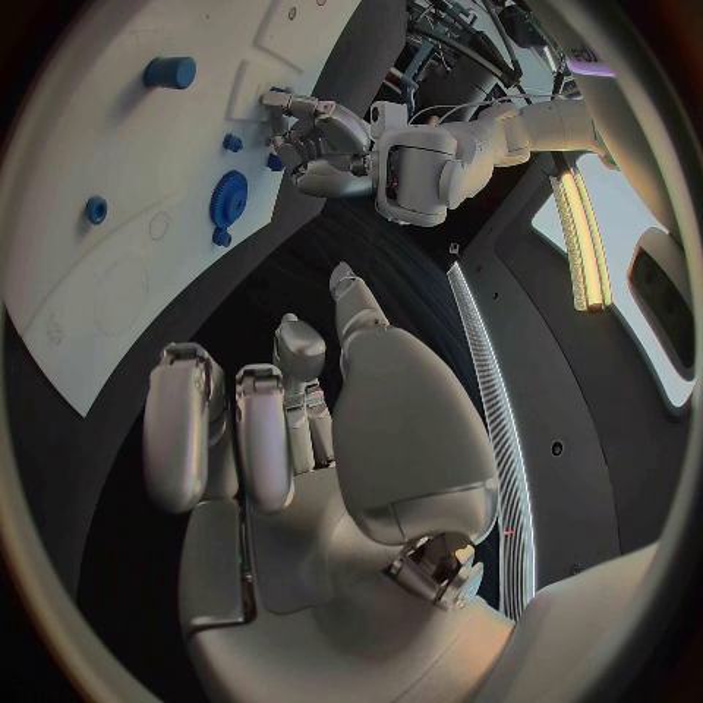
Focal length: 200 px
Estimate the distance between the camera and the gear at [227, 198]. (in cm)
approximately 18.0 cm
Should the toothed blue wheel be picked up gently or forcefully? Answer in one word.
Gently
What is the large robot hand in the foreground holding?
The large hand in the foreground is not holding anything.
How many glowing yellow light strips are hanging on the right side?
There is one glowing yellow light strip.
